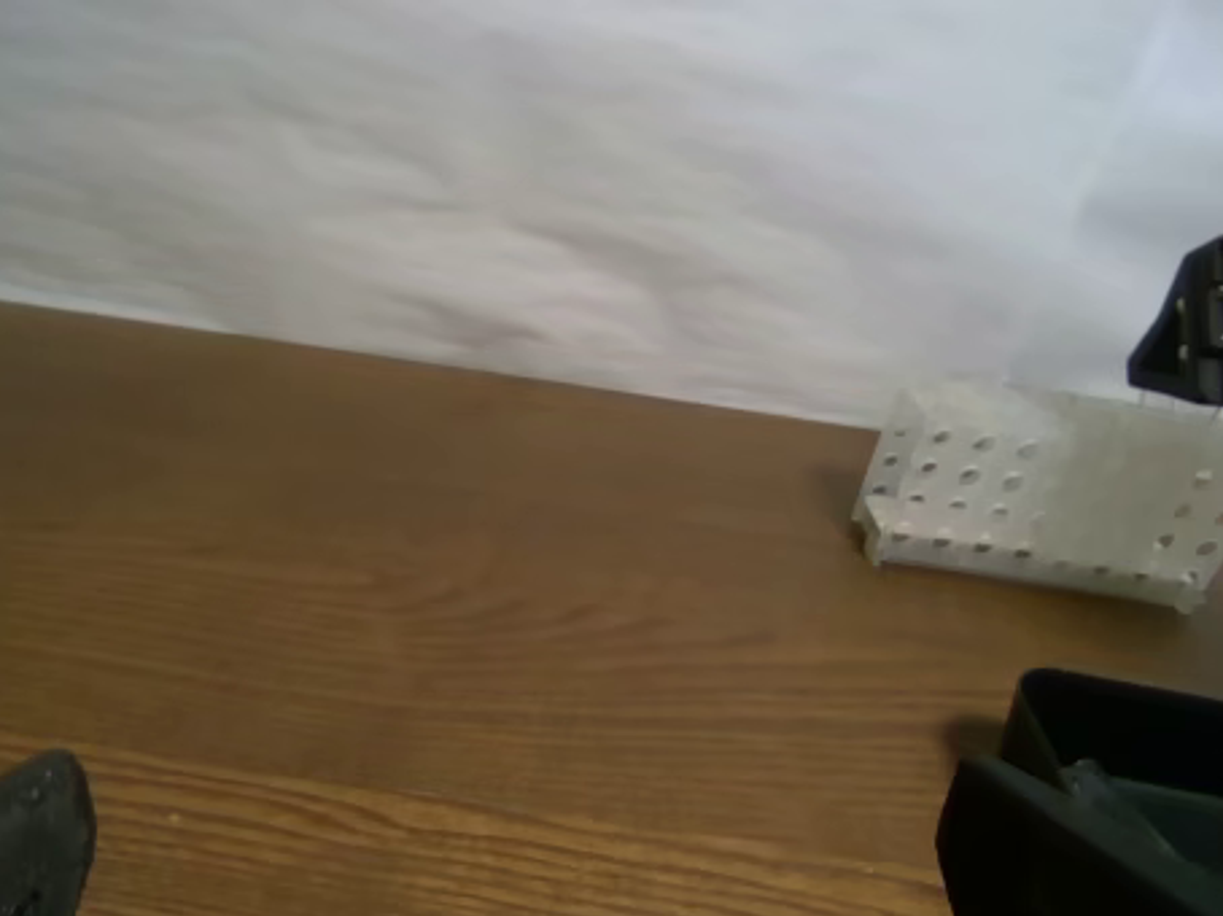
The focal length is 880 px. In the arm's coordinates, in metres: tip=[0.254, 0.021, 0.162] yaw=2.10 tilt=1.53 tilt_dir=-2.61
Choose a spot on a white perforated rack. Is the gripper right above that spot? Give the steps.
White perforated rack: pixel (1033, 486)
Spot straight below the gripper: below the picture
Error right in the picture ~ 0.264 m
Error up in the picture ~ 0.344 m
Picture right, in the arm's axes = (cos(yaw), sin(yaw)) = (cos(2.10), sin(2.10)) = (-0.505, 0.863)
Picture up, in the arm's axes = (-sin(yaw), cos(yaw)) = (-0.863, -0.505)
Move = error right * picture right + error up * picture up = 0.264 * (-0.505, 0.863) + 0.344 * (-0.863, -0.505) = (-0.430, 0.054) m
New position = tip + move = (0.254, 0.021) + (-0.430, 0.054) = (-0.176, 0.075) m
Distance to move = sqrt((-0.430)**2 + 0.054**2) = 0.433 m
Lined up (within 0.02 m)? 0.433 >= 0.02, so no
